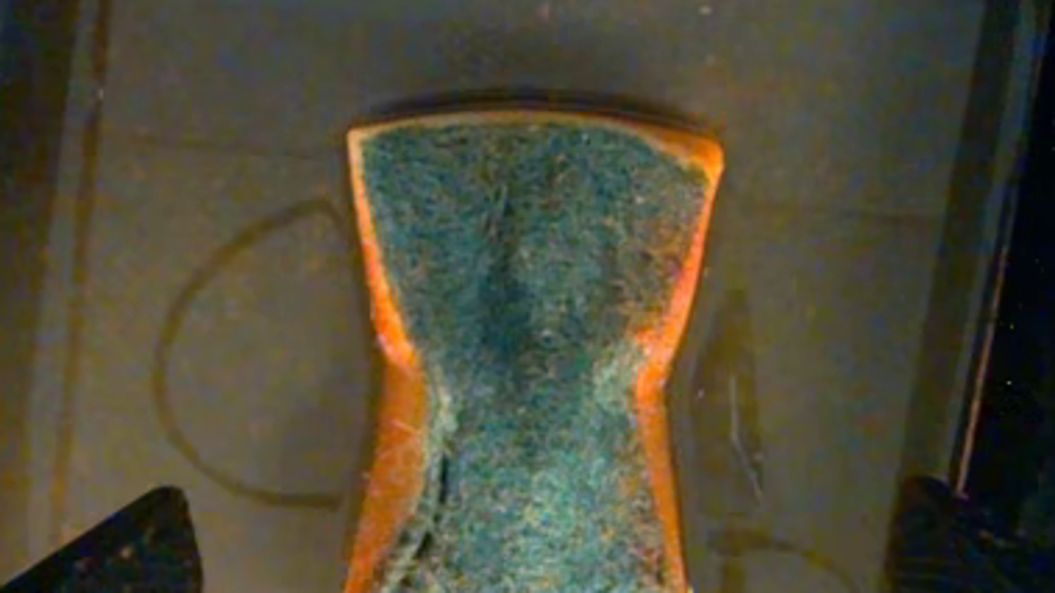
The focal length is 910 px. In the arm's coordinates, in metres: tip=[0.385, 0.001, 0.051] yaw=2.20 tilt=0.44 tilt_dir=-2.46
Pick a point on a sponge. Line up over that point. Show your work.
Sponge: at (535, 405)
Spot straight below the gripper: (549, 454)
Gap right in the picture ~ -0.002 m
Gap up in the picture ~ 0.007 m
Picture right, in the arm's axes = (cos(yaw), sin(yaw)) = (cos(2.20), sin(2.20)) = (-0.589, 0.808)
Picture up, in the arm's axes = (-sin(yaw), cos(yaw)) = (-0.808, -0.589)
Move = gap right * picture right + gap up * picture up = -0.002 * (-0.589, 0.808) + 0.007 * (-0.808, -0.589) = (-0.004, -0.006) m
Target = tip + move = (0.385, 0.001) + (-0.004, -0.006) = (0.381, -0.005) m
Length of the move = sqrt((-0.004)**2 + (-0.006)**2) = 0.007 m
Lined up before moving (within 0.02 m)? 0.007 < 0.02, so yes
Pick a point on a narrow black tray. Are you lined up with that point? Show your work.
Narrow black tray: at (215, 43)
Spot straight below the gripper: (549, 454)
Gap right in the picture ~ -0.058 m
Gap up in the picture ~ 0.061 m
Picture right, in the arm's axes = (cos(yaw), sin(yaw)) = (cos(2.20), sin(2.20)) = (-0.589, 0.808)
Picture up, in the arm's axes = (-sin(yaw), cos(yaw)) = (-0.808, -0.589)
Move = gap right * picture right + gap up * picture up = -0.058 * (-0.589, 0.808) + 0.061 * (-0.808, -0.589) = (-0.015, -0.083) m
Target = tip + move = (0.385, 0.001) + (-0.015, -0.083) = (0.370, -0.082) m
Length of the move = sqrt((-0.015)**2 + (-0.083)**2) = 0.084 m
Lined up (within 0.02 m)? 0.084 >= 0.02, so no
